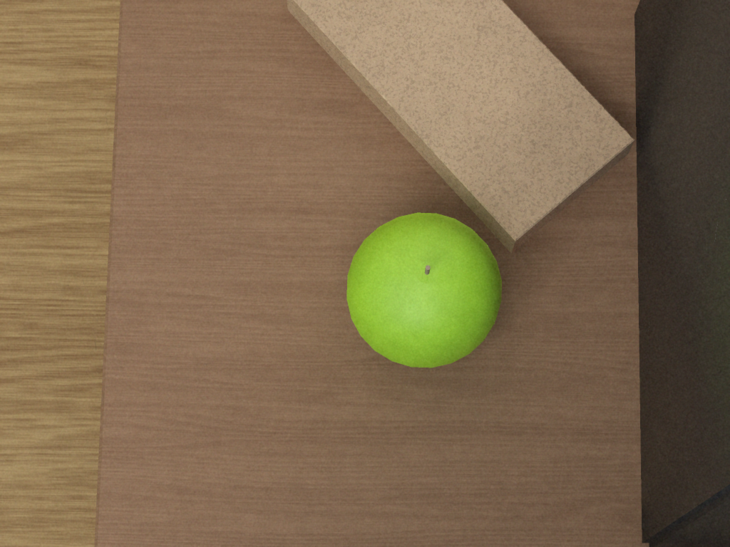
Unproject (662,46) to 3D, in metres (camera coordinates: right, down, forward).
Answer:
(0.157, -0.120, 0.968)

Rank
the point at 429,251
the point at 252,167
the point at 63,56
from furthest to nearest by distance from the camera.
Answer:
the point at 63,56 > the point at 252,167 > the point at 429,251

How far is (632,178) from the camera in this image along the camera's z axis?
41.21 inches

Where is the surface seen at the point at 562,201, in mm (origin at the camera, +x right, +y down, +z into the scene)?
(109, -40, 1015)

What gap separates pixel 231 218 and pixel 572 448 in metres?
0.231

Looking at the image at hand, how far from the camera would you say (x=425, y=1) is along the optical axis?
104.3 cm

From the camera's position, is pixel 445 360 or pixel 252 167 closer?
pixel 445 360

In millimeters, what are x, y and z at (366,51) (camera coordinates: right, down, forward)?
(1, -125, 1035)

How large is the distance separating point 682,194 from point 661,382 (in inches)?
4.21

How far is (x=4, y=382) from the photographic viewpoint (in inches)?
64.25

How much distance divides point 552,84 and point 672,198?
0.136 meters

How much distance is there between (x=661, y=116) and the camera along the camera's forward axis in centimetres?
96.7

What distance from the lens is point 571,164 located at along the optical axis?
3.345 ft

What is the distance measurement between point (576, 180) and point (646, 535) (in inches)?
7.80

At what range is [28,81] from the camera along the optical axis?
1.702 m

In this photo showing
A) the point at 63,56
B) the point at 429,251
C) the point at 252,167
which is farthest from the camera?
the point at 63,56

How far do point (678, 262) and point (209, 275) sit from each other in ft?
0.895

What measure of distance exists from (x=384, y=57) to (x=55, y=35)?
0.750 meters

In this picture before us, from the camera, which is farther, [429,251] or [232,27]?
[232,27]

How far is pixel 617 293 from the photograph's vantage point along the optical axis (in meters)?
1.030

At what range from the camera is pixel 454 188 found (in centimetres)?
103.8

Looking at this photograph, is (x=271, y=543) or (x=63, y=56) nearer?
(x=271, y=543)

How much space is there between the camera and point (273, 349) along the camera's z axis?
1.020 meters
